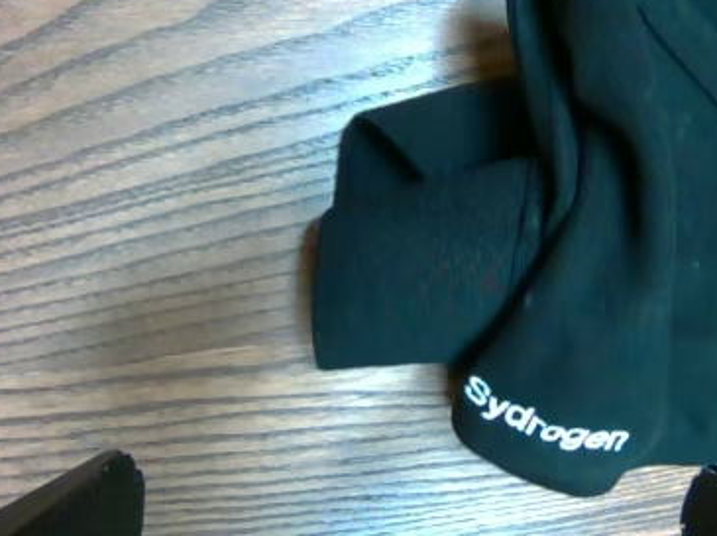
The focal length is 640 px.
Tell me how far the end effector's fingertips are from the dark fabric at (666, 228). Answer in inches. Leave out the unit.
3.8

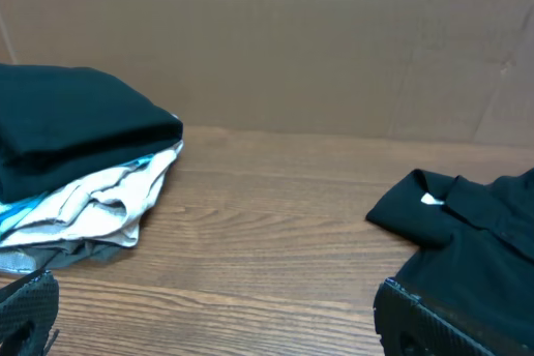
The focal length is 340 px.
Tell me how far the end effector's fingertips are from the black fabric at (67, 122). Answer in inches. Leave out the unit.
11.6

